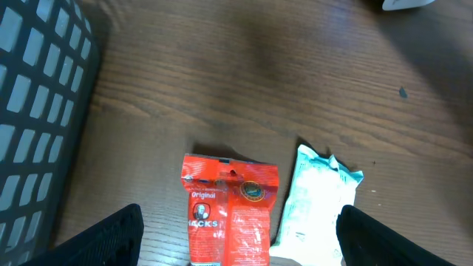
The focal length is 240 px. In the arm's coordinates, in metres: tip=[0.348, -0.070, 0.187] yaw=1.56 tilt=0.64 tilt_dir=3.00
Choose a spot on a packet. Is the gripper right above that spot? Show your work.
Packet: pixel (230, 185)
Spot straight below the gripper: (221, 192)
Gap right in the picture ≈ 0.010 m
Gap up in the picture ≈ 0.006 m
Picture right, in the arm's axes = (cos(yaw), sin(yaw)) = (cos(1.56), sin(1.56)) = (0.011, 1.000)
Picture up, in the arm's axes = (-sin(yaw), cos(yaw)) = (-1.000, 0.011)
Move = gap right × picture right + gap up × picture up = 0.010 × (0.011, 1.000) + 0.006 × (-1.000, 0.011) = (-0.006, 0.010) m
Target = tip + move = (0.348, -0.070) + (-0.006, 0.010) = (0.342, -0.060) m
Length of the move = √((-0.006)² + 0.010²) = 0.012 m
Lined up (within 0.02 m)? 0.012 < 0.02, so yes
